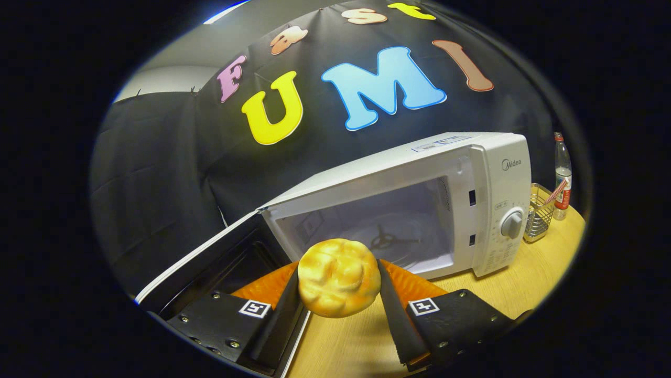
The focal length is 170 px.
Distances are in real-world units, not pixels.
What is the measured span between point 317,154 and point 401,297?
1.892 feet

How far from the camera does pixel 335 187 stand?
18.2cm

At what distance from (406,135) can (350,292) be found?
517 mm

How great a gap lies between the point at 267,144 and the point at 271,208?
51.7cm

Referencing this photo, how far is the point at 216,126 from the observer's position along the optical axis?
67.5 cm

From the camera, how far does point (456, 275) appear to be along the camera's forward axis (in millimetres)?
217

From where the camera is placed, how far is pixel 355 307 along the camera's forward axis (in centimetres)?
9.6

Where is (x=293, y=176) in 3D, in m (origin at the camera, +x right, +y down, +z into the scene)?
(-0.183, -0.088, 0.647)

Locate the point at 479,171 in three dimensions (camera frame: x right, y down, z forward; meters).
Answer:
(0.141, -0.028, 0.130)

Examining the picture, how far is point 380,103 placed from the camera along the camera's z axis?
18.07 inches

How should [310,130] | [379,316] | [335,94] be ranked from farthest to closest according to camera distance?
[310,130], [335,94], [379,316]

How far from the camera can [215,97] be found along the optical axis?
2.084 feet

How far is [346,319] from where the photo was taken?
0.711 feet

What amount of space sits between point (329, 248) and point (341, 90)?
1.873ft

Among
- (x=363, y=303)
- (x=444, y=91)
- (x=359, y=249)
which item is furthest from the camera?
(x=444, y=91)

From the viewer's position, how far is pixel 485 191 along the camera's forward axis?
13.2 centimetres

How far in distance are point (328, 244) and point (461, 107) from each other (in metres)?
0.588

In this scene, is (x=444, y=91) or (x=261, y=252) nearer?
(x=261, y=252)

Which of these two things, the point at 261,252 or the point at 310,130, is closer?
the point at 261,252

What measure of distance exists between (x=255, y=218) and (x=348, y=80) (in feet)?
1.809

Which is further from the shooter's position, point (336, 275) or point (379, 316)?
point (379, 316)

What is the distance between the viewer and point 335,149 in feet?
1.864

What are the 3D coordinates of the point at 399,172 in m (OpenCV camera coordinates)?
(0.057, -0.025, 0.159)
